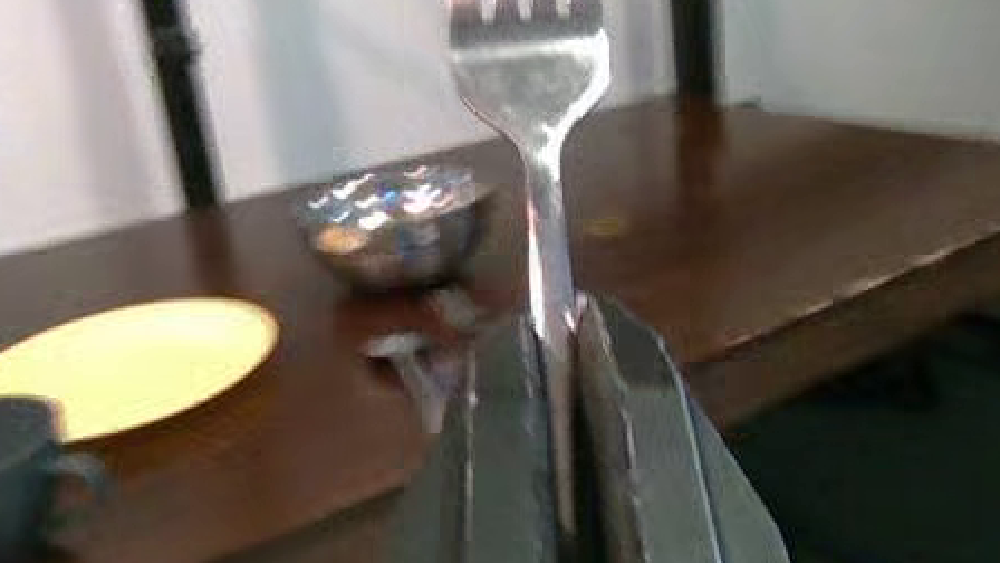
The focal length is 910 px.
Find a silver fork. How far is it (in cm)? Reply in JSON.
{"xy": [532, 68], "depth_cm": 13.2}
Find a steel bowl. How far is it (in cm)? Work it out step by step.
Pixel: (398, 228)
Edges: (307, 239), (487, 217)
Size in the image = √((487 - 307)² + (239 - 217)²) = 181 px
Physical size ≈ 13.5 cm
Distance from the camera = focal length · physical size / size in the image = 910 · 13.5 / 181 = 67.9 cm
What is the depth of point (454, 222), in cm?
64.2
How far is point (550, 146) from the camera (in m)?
0.127
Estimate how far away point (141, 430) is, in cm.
52.0
